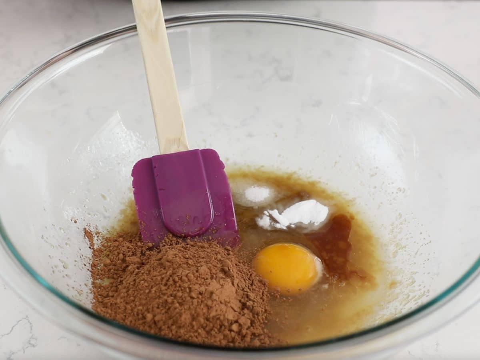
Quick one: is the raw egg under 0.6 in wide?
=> No.
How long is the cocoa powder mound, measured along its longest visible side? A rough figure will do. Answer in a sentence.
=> The actual length of the cocoa powder mound is close to 4 in.
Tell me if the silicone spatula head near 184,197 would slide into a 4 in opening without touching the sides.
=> Yes.
